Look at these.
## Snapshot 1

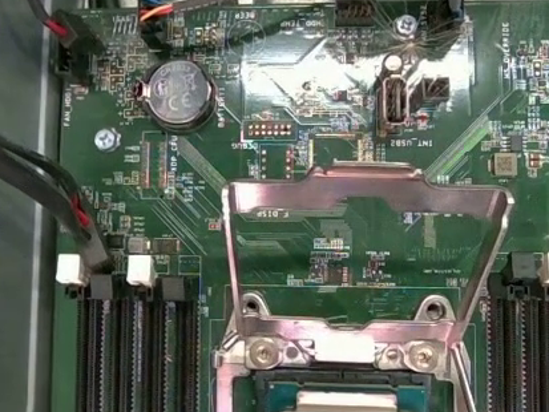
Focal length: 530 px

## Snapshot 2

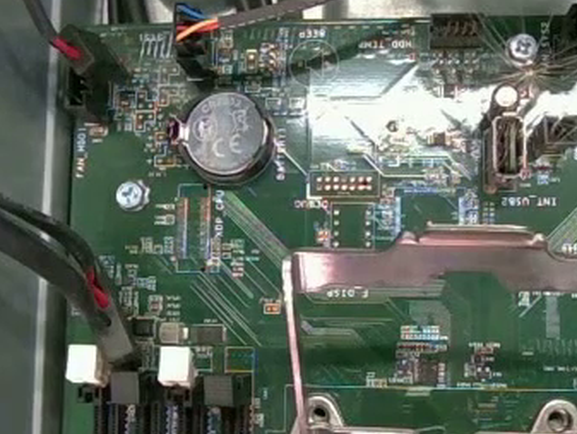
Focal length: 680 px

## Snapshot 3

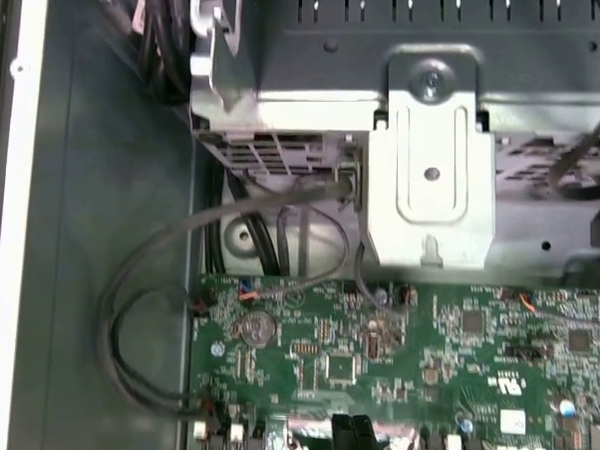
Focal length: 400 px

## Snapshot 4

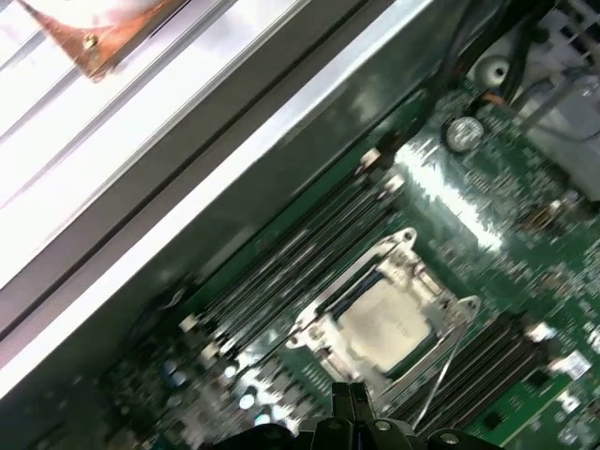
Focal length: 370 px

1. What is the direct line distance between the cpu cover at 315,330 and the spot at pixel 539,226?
5.7 inches.
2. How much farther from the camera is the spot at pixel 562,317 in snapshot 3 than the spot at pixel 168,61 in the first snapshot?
2.3 inches.
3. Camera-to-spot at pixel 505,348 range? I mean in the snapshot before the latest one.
8.7 inches.
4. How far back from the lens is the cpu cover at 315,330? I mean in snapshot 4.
8.7 inches.
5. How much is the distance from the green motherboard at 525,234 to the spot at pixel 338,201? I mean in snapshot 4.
4.5 inches.
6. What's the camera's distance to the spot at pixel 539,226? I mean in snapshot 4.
8.5 inches.
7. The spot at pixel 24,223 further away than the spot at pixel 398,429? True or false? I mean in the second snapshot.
False.
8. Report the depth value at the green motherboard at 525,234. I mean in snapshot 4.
8.8 inches.
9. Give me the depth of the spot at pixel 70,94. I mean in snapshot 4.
10.6 inches.
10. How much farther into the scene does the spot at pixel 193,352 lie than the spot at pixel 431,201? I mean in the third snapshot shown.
3.2 inches.
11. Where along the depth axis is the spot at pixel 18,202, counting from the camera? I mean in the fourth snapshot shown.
10.6 inches.
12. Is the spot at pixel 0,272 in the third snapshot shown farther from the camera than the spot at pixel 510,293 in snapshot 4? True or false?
False.
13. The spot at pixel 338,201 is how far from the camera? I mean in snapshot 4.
9.0 inches.
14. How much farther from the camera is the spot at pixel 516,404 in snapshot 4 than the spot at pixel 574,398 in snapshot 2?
2.1 inches.
